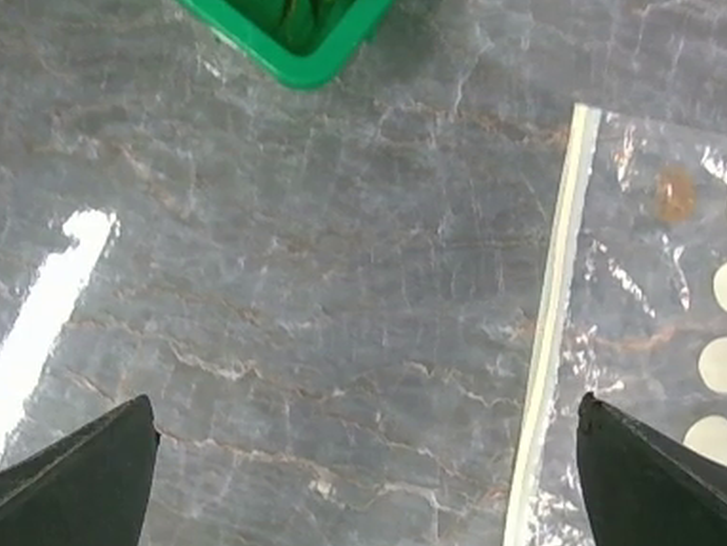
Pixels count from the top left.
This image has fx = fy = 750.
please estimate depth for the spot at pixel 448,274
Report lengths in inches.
14.9 inches.
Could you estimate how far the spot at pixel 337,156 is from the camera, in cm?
Roughly 37.9 centimeters from the viewpoint.
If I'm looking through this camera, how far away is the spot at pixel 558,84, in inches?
About 15.1 inches from the camera.
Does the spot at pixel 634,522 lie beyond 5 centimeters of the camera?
Yep.
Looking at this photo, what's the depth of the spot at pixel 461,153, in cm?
Maybe 38.0 centimeters.
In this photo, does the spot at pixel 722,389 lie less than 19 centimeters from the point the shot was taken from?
Nope.
